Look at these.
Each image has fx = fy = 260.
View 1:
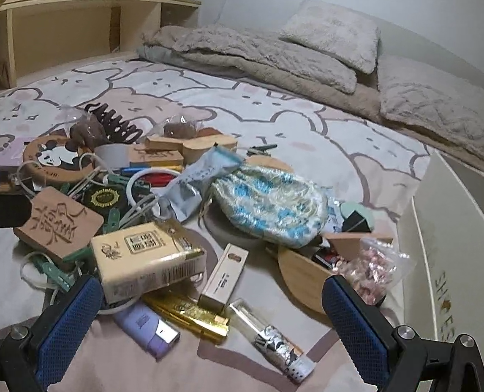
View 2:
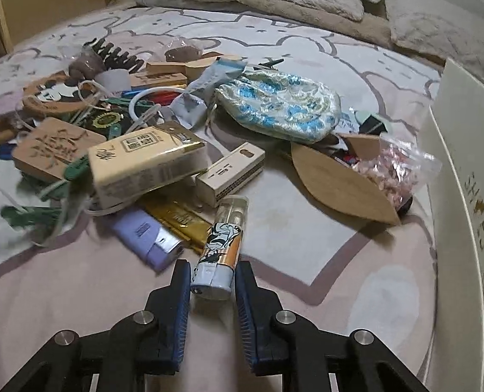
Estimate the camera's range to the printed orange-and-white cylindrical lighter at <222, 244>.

Maybe 5.3 inches.

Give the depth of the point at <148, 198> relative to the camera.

It's roughly 6.6 inches from the lens.

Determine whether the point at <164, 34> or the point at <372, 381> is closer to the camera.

The point at <372, 381> is nearer.

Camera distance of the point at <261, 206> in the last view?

Approximately 7.2 inches.

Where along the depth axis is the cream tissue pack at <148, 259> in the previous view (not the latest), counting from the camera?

About 6.2 inches from the camera.

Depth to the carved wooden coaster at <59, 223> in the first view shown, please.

Approximately 7.5 inches.

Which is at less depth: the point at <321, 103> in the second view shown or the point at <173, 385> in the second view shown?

Should be the point at <173, 385> in the second view shown.

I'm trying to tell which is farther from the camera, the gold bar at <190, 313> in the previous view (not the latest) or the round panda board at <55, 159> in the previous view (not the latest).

That's the round panda board.

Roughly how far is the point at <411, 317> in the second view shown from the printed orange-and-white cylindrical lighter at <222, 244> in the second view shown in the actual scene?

5.0 inches or so.

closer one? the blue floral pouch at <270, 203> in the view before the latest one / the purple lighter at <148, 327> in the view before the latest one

Should be the purple lighter.

